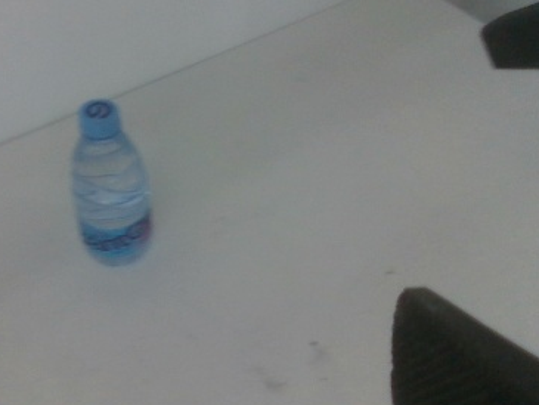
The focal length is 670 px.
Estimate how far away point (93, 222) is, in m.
0.541
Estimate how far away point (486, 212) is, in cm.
61.8
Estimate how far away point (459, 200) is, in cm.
62.9
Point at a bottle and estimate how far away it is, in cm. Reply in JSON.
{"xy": [111, 179], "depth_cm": 50.9}
